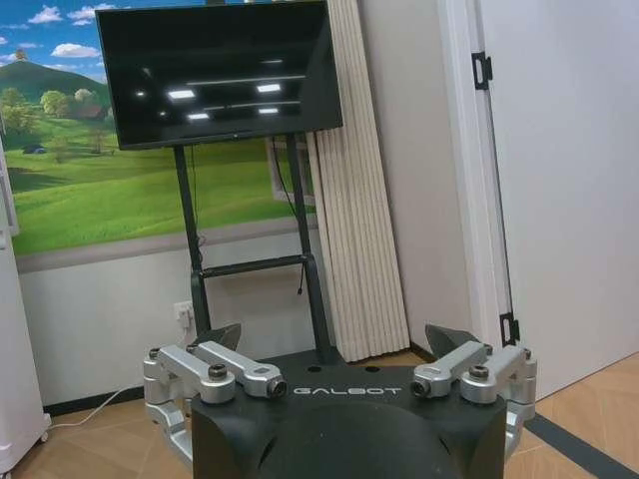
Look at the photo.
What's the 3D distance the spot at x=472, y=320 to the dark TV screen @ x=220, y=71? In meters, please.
1.438 meters.
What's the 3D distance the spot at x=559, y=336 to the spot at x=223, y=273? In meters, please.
1.353 meters.
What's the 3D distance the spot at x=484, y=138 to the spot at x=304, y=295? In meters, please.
1.148 meters.
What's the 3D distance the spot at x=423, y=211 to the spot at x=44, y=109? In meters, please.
1.753 meters.
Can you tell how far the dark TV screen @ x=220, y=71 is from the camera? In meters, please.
1.657 meters.
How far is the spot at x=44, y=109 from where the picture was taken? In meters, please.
1.747 meters.
